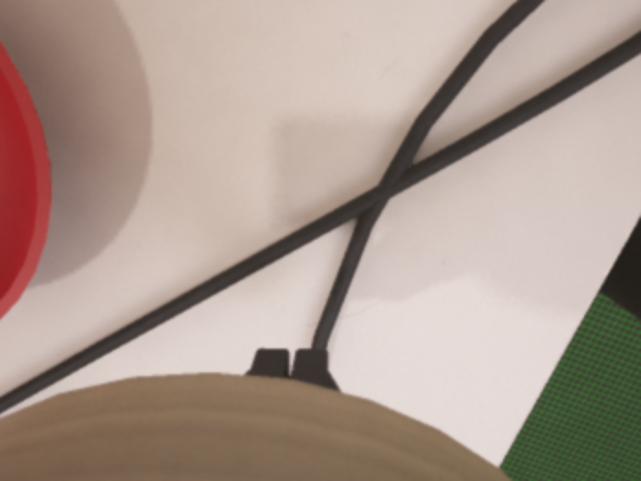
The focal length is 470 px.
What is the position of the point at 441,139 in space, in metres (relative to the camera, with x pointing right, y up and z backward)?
(0.031, 0.025, -0.118)

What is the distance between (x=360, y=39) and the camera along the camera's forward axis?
0.372 ft

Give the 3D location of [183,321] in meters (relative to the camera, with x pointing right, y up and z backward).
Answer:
(-0.039, -0.023, -0.135)

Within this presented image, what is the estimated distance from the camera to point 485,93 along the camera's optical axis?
11.5 cm

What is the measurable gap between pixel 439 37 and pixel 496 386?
0.096m

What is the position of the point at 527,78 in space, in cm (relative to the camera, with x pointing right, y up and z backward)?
(5.1, 3.9, -11.3)

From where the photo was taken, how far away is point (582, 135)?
0.116 m

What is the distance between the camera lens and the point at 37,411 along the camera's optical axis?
3.7 cm

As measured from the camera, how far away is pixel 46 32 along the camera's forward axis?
118mm

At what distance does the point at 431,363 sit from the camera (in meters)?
0.134

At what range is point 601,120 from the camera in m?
0.114

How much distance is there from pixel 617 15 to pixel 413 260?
75 millimetres

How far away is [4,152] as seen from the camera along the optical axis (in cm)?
12.1

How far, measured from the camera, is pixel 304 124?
4.70 inches
